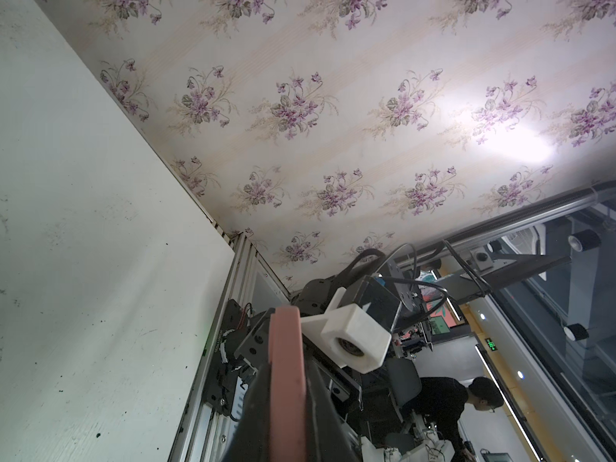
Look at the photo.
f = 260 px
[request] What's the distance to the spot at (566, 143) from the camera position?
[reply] approx. 645 millimetres
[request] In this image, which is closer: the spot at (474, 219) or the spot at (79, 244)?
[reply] the spot at (79, 244)
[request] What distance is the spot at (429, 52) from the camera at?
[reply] approx. 539 millimetres
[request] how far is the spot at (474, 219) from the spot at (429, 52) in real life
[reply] approx. 427 millimetres
